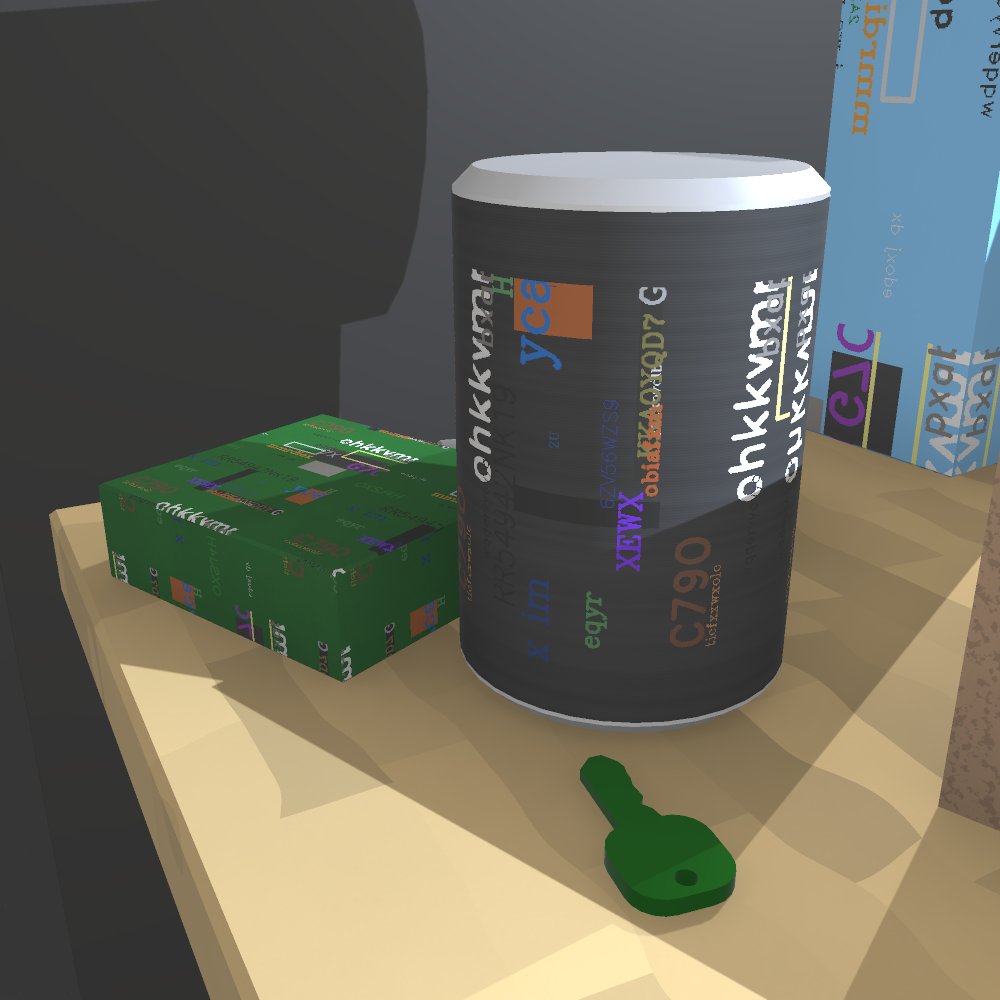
The point at (x=931, y=231) vs the key at pixel (x=656, y=848): is the first one farther from the camera? Format: JSON
=> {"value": true}
Quick check: how far is the box at pixel (x=298, y=539) from the key at pixel (x=656, y=848) (centimeters)? Roughly is fine. Format: JSON
=> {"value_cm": 11}
Which is at a greater distance from the camera, the can at pixel (x=631, y=426) or the box at pixel (x=298, y=539)? Format: JSON
=> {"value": "box"}
I'd like the distance from the camera to the point at (x=222, y=910). (Unit: centimeters) Roughly is fine. Format: JSON
=> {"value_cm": 18}
